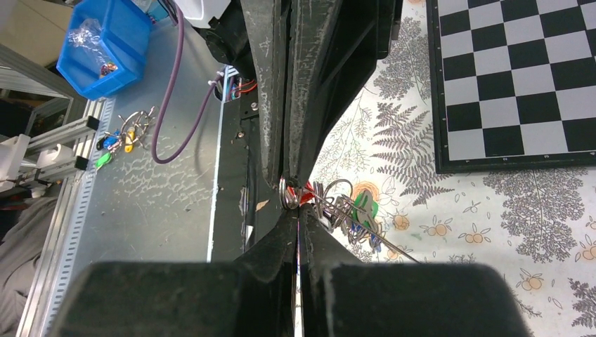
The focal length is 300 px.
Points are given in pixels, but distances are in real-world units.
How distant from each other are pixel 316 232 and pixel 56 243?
2.496 feet

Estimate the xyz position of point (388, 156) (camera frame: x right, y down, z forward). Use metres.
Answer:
(0.114, -0.020, 0.397)

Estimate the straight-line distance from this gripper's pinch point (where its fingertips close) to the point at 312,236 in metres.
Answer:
0.052

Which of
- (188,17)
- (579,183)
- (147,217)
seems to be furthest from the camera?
(147,217)

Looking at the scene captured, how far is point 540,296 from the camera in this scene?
0.286 meters

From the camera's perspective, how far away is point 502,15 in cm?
37.5

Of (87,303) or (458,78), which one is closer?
(87,303)

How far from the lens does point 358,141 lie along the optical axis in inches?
16.66

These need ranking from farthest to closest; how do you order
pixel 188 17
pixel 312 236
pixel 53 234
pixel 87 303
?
1. pixel 53 234
2. pixel 188 17
3. pixel 312 236
4. pixel 87 303

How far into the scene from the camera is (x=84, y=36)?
0.673 meters

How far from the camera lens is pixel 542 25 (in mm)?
351

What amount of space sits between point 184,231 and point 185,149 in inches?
6.17

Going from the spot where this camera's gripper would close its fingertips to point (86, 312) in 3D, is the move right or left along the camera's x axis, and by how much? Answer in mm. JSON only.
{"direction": "left", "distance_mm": 21}

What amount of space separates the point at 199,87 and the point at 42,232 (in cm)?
58.5

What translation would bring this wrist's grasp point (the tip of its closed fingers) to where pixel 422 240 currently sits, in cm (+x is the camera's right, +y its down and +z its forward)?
(14.0, 6.0, 19.6)

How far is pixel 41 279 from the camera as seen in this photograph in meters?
0.617

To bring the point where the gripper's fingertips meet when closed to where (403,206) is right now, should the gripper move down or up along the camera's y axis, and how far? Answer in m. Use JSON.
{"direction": "down", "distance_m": 0.023}

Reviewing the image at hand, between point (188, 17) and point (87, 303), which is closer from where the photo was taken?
point (87, 303)

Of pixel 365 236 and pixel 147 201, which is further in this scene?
pixel 147 201

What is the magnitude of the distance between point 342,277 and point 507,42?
1.450 ft

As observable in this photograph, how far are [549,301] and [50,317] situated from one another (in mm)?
772

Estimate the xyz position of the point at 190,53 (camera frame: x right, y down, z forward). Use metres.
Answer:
(-0.246, -0.263, 0.672)

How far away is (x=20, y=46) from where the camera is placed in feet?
7.438

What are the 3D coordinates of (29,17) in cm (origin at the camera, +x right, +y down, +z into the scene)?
(-213.3, -121.4, 237.3)

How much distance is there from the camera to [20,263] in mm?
719

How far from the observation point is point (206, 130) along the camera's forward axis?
1.838 ft

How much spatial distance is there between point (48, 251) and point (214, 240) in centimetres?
44.7
